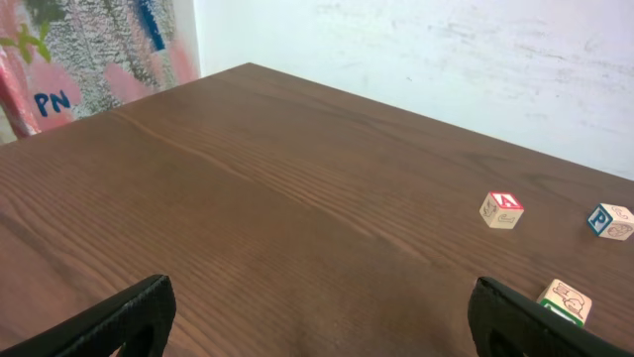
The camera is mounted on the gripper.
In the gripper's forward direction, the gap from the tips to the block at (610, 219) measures 0.238 m.
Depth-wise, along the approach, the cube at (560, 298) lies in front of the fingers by 0.123 m.
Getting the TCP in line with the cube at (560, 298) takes 0.200 m to the right and 0.133 m down.
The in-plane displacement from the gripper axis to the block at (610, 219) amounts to 0.334 m to the right and 0.130 m down.
